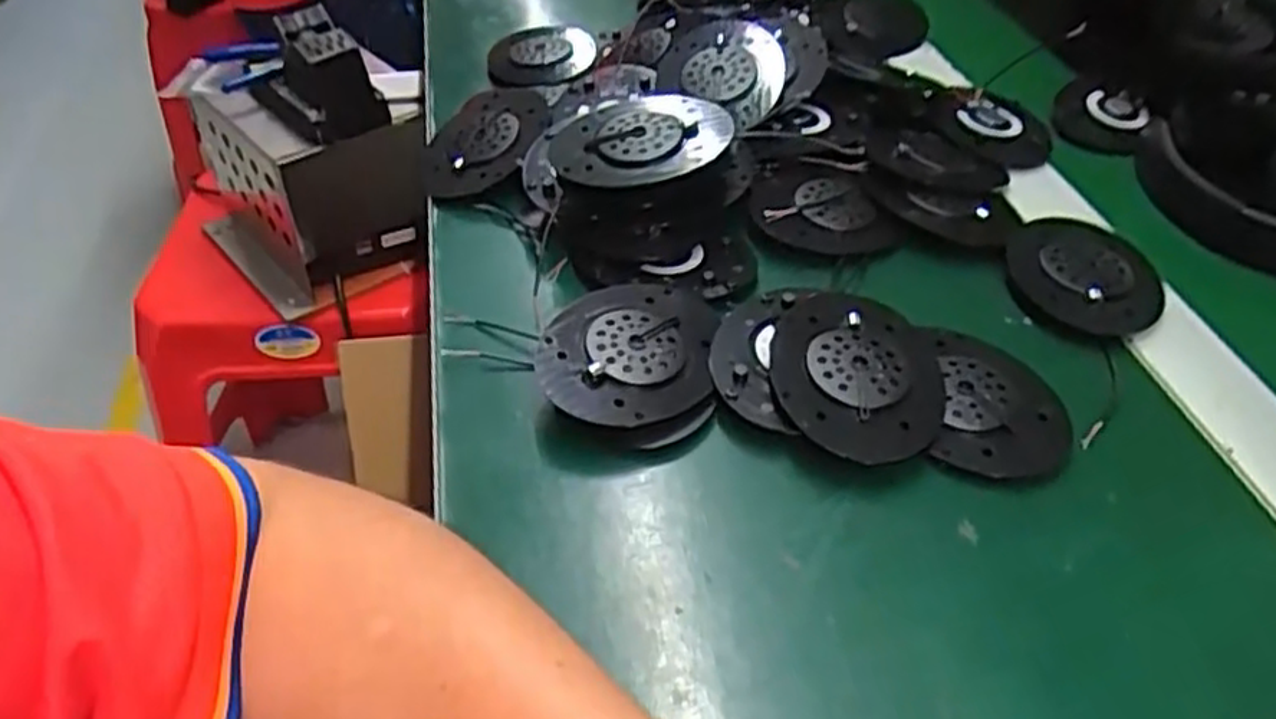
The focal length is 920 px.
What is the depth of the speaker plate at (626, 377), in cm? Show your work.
Opposite edges: (534, 366), (709, 366)
Physical size ≈ 7.2 cm
Size in the image = 709 − 534 = 175 px
Depth = focal length × physical size ÷ size in the image = 920 × 7.2 ÷ 175 = 37.9 cm
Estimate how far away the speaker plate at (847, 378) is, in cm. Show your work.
Opposite edges: (769, 375), (942, 377)
Physical size ≈ 7.0 cm
Size in the image = √((942 − 769)² + (377 − 375)²) = 173 px
Depth = focal length × physical size ÷ size in the image = 920 × 7.0 ÷ 173 = 37.2 cm
